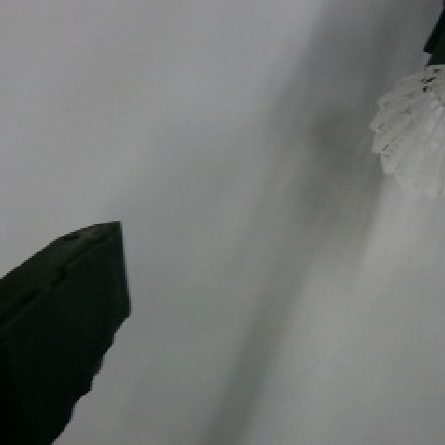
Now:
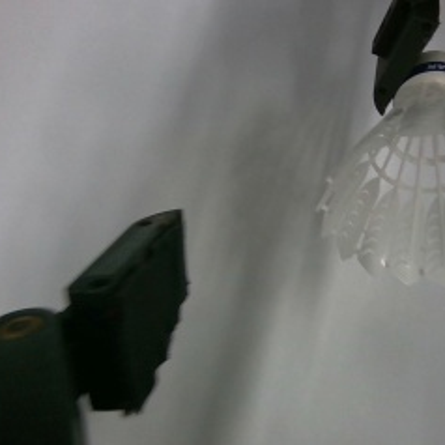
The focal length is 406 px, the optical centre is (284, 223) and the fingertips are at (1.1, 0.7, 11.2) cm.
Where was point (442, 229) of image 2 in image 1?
out of view
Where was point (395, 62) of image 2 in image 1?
[437, 54]
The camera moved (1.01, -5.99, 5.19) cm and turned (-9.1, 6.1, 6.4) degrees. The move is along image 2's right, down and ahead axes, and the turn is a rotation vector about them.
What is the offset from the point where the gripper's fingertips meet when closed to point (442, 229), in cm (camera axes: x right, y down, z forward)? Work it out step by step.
Same point in image 1: out of view, so can't triangulate
Depth by eye ≈ 13.0 cm
Right of the camera = (x - centre x) · depth / focal length = (442 - 284) · 13.0 / 406 = 5.1 cm
Down from the camera = (y - centre y) · depth / focal length = (229 - 223) · 13.0 / 406 = 0.2 cm
From the fingertips = (right, down, depth) - fingertips = (5.1, 0.2, 13.0) - (1.1, 0.7, 11.2) = (4.0, -0.5, 1.8) cm
Between the fingers? no
